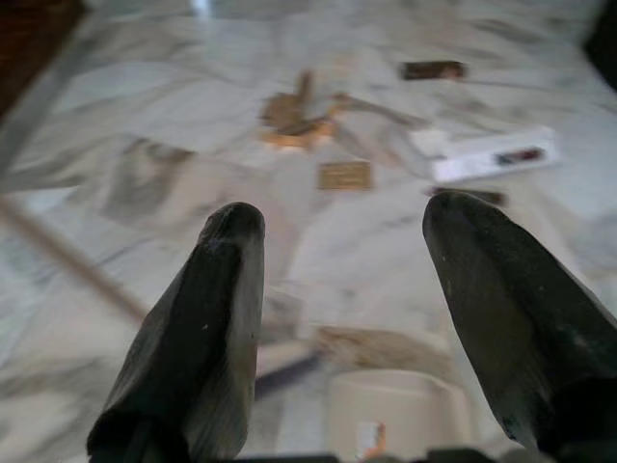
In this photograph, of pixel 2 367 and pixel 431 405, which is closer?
pixel 431 405

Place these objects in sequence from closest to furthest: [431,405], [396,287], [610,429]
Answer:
[610,429] → [431,405] → [396,287]

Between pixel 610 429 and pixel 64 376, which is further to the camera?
pixel 64 376

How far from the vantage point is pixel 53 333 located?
0.89 metres

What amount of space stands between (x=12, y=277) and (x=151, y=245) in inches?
14.18

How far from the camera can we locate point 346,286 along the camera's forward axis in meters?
0.86

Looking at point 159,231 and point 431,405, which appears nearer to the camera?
point 431,405

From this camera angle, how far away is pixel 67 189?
1140mm

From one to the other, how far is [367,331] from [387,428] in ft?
0.61

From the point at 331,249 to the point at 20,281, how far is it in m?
0.78

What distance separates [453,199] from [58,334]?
1.02 meters

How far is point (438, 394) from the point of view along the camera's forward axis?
715 mm

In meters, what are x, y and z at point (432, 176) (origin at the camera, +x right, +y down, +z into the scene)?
(0.327, -0.146, 1.008)

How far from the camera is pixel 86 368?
33.11 inches

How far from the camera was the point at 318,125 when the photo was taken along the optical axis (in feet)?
3.79

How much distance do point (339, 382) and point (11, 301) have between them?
2.665 ft

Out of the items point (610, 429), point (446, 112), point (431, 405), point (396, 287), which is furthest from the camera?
point (446, 112)

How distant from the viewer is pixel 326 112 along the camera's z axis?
1.21 m

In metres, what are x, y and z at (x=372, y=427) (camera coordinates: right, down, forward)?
(0.117, 0.351, 0.694)

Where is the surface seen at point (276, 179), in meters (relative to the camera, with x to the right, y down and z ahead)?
(-0.086, -0.142, 1.067)

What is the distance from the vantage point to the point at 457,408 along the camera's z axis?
69.7 centimetres

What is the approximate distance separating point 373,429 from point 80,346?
65.7cm

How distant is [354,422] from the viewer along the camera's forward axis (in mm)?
703
